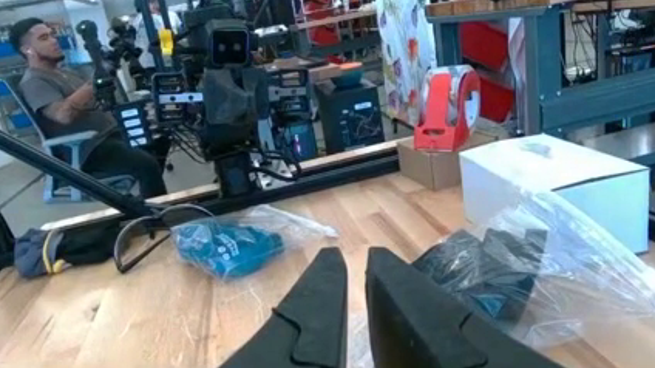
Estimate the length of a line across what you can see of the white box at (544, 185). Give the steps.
Actual size: about 17.6 cm
Endpoints: (461, 171), (648, 204)
Apparent size = sqrt((648 - 461)^2 + (204 - 171)^2) = 190 px
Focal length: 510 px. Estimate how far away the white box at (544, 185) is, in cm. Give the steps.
Distance from the camera = focal length * actual size / apparent size = 510 * 17.6 / 190 = 47.2 cm
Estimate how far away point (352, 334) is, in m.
0.41
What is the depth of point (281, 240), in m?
0.59
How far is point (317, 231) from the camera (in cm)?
61.5
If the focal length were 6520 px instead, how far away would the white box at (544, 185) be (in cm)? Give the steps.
Distance from the camera = focal length * actual size / apparent size = 6520 * 17.6 / 190 = 604.0 cm
